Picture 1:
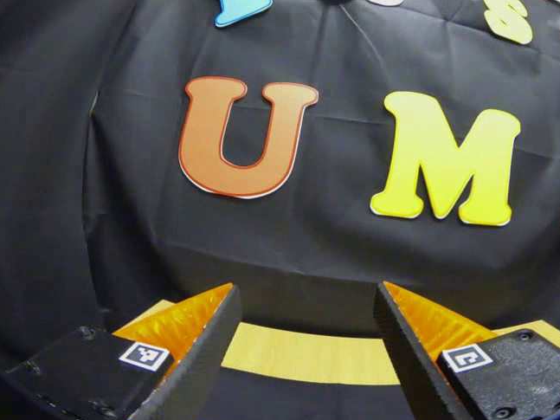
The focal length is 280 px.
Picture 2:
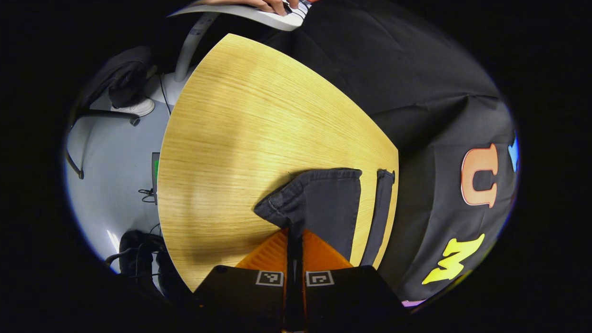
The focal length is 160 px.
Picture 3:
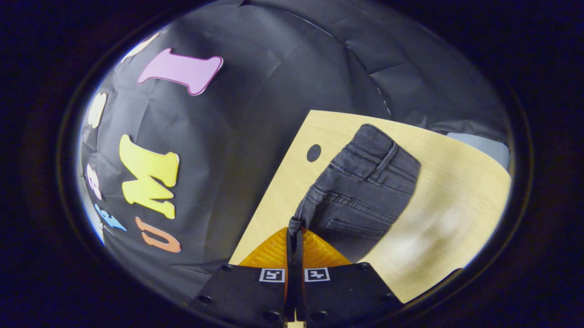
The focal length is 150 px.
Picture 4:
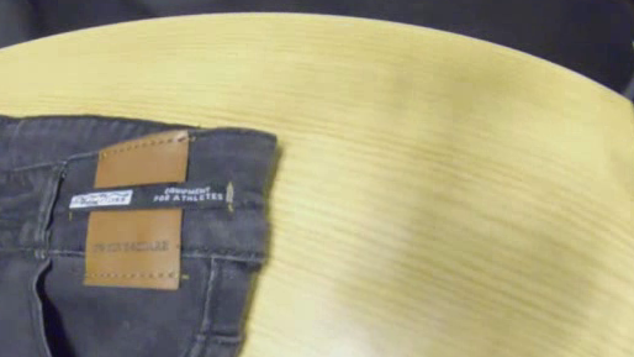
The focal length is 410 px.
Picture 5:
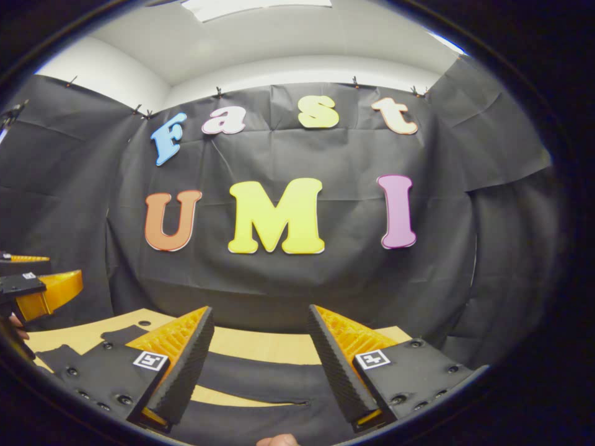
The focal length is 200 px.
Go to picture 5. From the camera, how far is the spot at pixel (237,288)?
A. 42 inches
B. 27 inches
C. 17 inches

B.

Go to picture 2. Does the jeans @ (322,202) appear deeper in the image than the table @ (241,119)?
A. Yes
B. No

A.

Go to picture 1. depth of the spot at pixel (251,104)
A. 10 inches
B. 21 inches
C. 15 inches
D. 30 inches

B.

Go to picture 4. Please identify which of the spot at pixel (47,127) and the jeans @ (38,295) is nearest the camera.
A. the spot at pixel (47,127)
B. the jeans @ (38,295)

B.

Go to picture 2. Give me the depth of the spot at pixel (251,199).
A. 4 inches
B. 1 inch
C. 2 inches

A.

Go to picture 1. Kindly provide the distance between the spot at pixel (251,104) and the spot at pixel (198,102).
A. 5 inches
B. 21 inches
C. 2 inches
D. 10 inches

A.

